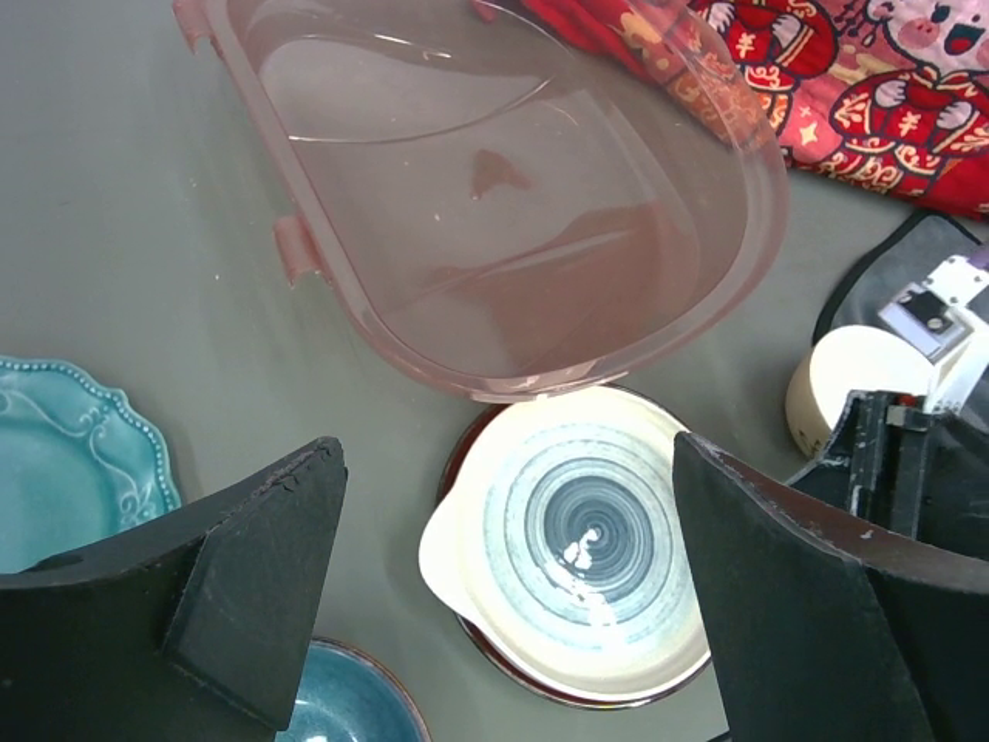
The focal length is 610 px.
**Question:** right shift needed to reach the blue bowl seen at 348,699?
**Answer:** no

**Question:** Project the fingertip-to-teal scalloped ceramic plate seen at 84,462 vector onto the approach axis: how long is it, in mm?
**Answer:** 96 mm

**Question:** Is the teal scalloped ceramic plate seen at 84,462 to the gripper's left or to its right?
**Answer:** left

